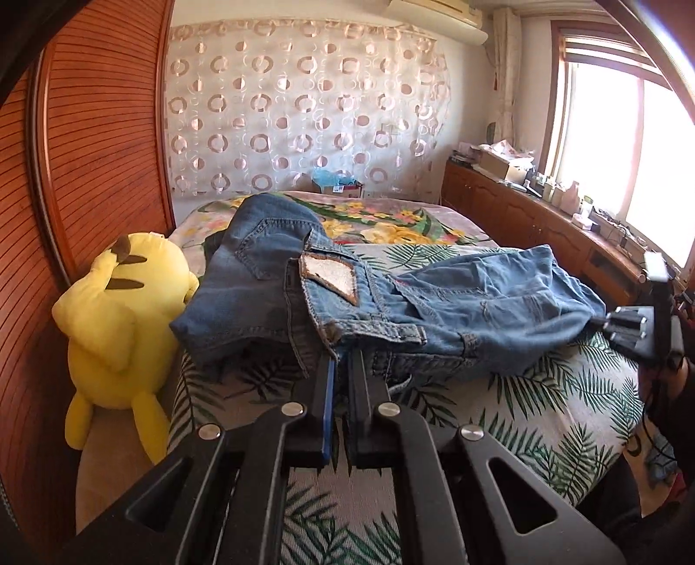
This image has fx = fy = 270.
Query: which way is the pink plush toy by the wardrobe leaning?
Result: The plush toy is yellow, not pink
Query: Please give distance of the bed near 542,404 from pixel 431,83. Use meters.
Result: Approximately 2.26 m
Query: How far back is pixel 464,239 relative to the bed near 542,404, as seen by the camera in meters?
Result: Approximately 0.95 m
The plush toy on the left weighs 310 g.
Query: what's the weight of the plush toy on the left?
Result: The plush toy on the left weighs 310 g.
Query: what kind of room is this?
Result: It looks like a bedroom, with a bed, wood-slatted doors and a big window.
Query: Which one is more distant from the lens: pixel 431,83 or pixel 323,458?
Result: Pixel 431,83
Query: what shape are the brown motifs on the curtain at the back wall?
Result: Round, mostly rings
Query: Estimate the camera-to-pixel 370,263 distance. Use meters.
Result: Approximately 0.40 m
